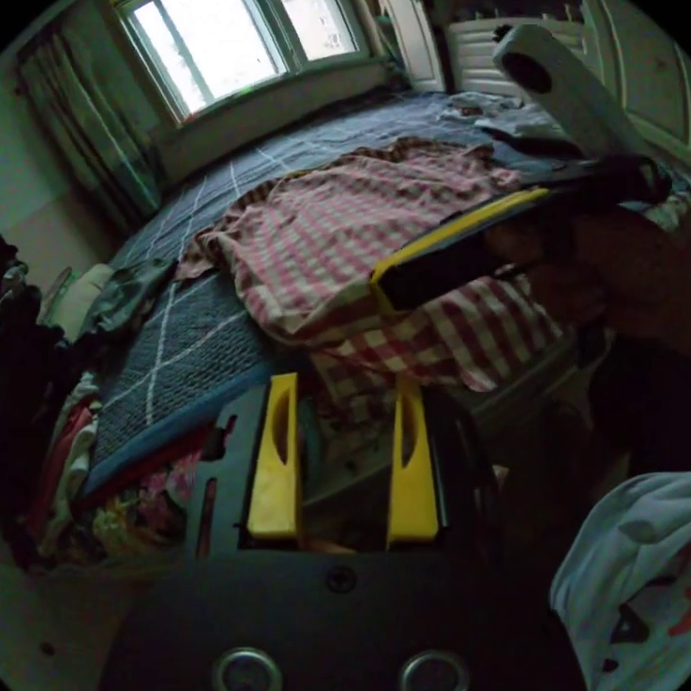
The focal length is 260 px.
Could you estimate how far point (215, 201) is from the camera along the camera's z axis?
36.91 inches

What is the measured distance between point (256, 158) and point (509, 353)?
5.505 ft

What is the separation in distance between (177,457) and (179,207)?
1528 mm

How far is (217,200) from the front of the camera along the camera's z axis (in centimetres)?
92.9

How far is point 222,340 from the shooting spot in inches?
13.60

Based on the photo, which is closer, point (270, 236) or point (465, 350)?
point (465, 350)

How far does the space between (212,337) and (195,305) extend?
0.143m

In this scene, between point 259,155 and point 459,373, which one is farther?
point 259,155

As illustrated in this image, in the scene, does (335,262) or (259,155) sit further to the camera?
(259,155)

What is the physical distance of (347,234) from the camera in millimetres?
428

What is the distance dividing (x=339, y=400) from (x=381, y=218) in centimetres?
33.4

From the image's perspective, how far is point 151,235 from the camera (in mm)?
1074

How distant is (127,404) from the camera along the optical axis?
13.38 inches

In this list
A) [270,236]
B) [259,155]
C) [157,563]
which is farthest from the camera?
[259,155]

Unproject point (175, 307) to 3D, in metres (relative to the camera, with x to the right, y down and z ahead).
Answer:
(-0.347, -0.085, 0.476)

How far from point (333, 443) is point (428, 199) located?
1.518 ft

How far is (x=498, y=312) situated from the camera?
264mm

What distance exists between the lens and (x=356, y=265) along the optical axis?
371 mm

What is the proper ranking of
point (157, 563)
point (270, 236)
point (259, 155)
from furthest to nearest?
1. point (259, 155)
2. point (270, 236)
3. point (157, 563)

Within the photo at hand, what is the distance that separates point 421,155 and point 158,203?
1932 millimetres

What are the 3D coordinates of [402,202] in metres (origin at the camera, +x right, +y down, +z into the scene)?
(0.112, -0.286, 0.479)

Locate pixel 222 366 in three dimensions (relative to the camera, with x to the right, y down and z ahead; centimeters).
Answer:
(-15.8, 2.4, 31.8)

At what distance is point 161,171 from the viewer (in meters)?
1.573
